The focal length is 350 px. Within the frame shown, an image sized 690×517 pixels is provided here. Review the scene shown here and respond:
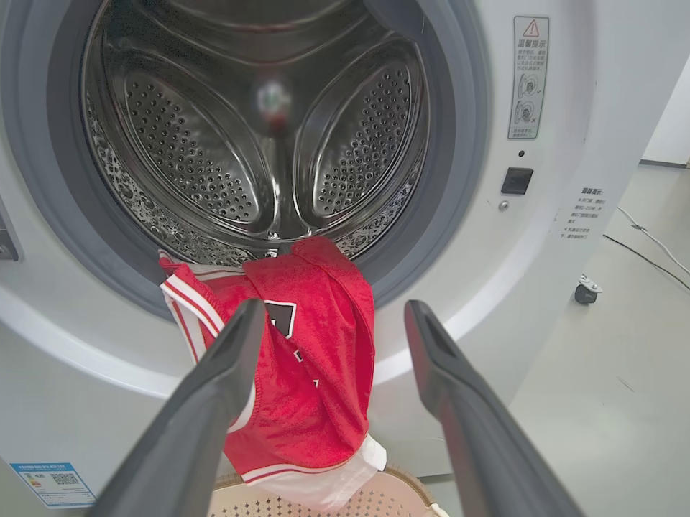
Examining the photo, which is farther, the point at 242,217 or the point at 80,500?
the point at 242,217

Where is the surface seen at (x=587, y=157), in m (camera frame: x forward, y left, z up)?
(0.270, -0.187, 0.078)

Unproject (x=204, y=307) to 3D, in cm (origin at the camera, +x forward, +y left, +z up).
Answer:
(28.5, 11.5, -4.0)

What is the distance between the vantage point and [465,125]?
0.26 meters

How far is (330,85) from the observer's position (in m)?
0.53

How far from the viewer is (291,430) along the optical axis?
318 mm

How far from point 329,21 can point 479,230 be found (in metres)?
0.36

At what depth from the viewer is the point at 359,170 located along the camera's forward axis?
0.62 meters

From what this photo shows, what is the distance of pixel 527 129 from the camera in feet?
0.88

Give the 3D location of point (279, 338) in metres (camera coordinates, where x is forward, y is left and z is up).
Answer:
(0.305, 0.057, -0.070)

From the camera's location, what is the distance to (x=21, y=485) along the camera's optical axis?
1.261ft

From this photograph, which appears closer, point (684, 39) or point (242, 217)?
point (684, 39)

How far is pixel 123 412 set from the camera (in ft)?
1.06

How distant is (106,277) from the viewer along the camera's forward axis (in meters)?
0.28

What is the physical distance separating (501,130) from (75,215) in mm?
322

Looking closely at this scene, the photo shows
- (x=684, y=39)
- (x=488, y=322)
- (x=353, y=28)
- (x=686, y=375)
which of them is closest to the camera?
(x=684, y=39)

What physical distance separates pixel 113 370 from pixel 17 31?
259mm

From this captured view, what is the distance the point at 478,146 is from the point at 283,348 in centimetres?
22.9

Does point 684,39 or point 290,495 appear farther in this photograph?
point 290,495

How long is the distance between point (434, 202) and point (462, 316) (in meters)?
0.12

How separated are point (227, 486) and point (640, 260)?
59.16 inches

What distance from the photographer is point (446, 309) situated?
13.66 inches

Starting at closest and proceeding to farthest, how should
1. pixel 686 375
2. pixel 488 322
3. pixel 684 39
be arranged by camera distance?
1. pixel 684 39
2. pixel 488 322
3. pixel 686 375
